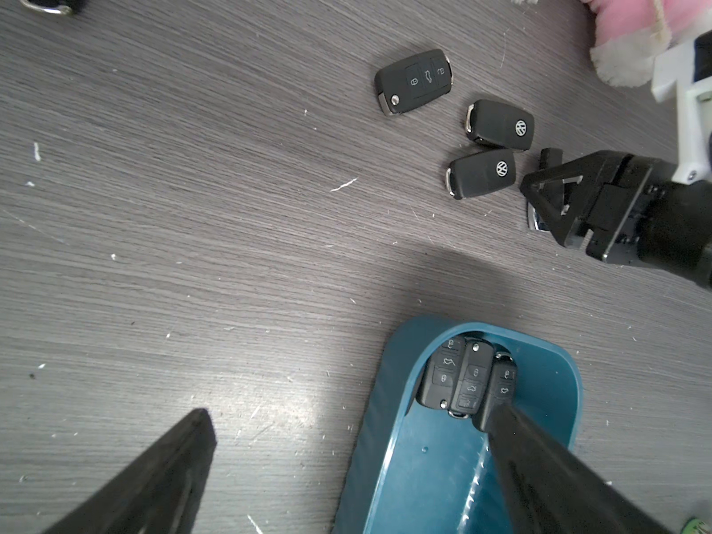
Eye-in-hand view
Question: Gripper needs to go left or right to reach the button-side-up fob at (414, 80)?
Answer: right

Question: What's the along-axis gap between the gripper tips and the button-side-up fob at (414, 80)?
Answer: 19.9 cm

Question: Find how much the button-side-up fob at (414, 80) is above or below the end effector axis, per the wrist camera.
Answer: up 9.8 cm

